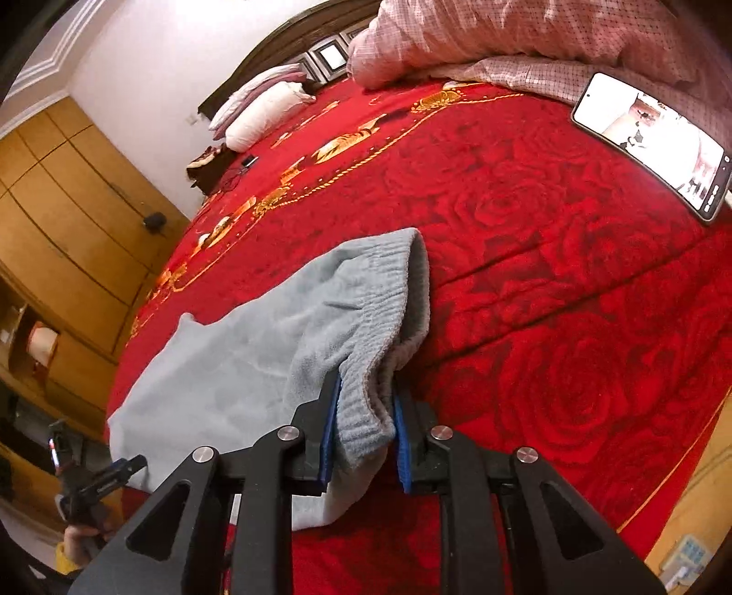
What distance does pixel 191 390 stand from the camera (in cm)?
22.7

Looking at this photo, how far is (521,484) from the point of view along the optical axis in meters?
0.053

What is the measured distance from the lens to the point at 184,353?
251mm

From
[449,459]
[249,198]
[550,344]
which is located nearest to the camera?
[449,459]

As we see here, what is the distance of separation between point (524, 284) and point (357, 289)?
0.088 metres

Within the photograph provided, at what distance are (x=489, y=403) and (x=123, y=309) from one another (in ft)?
7.316

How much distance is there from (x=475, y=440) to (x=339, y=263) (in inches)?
4.73

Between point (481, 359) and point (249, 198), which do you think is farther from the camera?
point (249, 198)

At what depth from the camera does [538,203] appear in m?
0.148

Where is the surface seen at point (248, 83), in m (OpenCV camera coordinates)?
(-0.673, -1.281, 1.125)

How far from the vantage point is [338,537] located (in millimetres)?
110

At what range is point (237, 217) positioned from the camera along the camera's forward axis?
1.489ft

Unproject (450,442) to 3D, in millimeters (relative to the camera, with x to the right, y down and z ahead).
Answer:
(24, 39, 72)

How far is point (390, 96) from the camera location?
1.541 feet

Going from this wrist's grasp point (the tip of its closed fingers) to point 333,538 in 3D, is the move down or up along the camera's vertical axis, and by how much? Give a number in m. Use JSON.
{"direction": "down", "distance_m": 0.085}

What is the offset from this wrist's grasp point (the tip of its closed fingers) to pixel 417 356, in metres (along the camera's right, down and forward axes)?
(0.025, -0.011, 0.013)

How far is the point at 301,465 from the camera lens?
0.227ft

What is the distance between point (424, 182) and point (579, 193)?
0.125 meters

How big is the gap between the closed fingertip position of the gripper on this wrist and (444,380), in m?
0.037

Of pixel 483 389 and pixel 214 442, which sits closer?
pixel 483 389

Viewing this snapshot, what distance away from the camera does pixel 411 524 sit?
0.101 meters

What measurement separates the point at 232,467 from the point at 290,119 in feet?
5.189

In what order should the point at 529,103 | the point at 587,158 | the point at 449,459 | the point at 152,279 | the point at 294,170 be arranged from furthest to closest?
the point at 152,279, the point at 294,170, the point at 529,103, the point at 587,158, the point at 449,459

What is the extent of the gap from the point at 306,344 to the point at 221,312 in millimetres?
176

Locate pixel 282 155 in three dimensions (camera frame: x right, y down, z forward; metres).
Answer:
(-0.210, -0.379, 0.609)

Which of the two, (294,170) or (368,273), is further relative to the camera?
(294,170)

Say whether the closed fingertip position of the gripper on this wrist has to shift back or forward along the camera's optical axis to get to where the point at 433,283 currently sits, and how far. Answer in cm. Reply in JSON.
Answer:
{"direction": "forward", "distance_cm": 2.7}
